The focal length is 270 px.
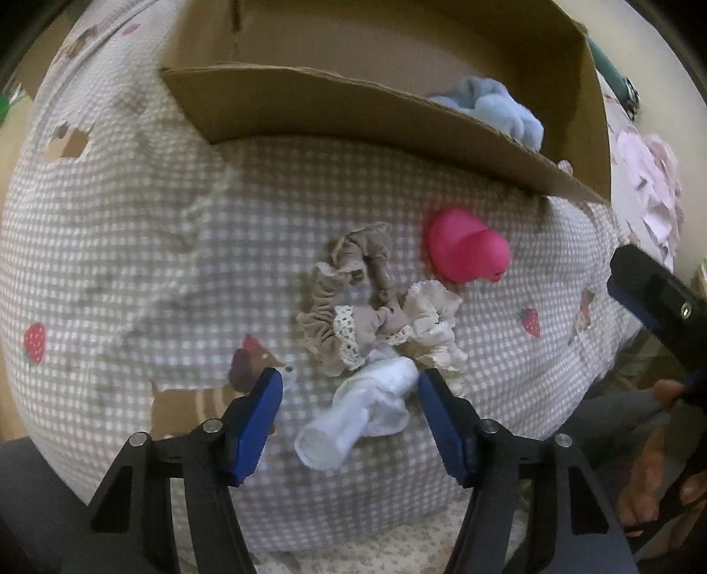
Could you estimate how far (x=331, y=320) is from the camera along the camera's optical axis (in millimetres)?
115

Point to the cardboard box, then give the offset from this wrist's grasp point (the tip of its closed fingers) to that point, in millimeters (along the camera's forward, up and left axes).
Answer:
(336,111), offset (-42, 109, 5)

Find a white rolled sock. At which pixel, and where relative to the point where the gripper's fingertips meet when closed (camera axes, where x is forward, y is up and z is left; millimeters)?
(358,411), offset (-27, -10, -3)

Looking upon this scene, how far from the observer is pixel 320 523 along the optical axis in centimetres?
11.2

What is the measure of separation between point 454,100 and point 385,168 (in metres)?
0.08

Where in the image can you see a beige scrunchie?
(349, 305)

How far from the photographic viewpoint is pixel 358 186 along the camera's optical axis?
0.14m

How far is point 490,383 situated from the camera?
0.506 feet

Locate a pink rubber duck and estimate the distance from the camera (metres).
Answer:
[464, 250], 0.139 metres

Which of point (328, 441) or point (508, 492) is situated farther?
point (328, 441)

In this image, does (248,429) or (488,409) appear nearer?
(248,429)

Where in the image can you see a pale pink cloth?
(650,186)

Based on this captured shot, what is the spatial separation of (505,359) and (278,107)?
0.20 metres

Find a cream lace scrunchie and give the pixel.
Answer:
(435, 327)

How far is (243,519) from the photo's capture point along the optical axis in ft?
0.31

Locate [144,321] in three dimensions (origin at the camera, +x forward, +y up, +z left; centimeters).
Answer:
(10.3, -1.0, 9.9)

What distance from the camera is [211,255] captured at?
0.11m

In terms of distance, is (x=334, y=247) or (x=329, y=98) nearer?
(x=329, y=98)

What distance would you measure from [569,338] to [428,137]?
226mm

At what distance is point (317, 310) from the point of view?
0.401ft

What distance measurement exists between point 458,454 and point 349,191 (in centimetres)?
12.8

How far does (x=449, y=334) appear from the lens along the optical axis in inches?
5.08

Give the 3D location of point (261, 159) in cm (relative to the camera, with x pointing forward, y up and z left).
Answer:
(11.8, 7.0, 4.5)
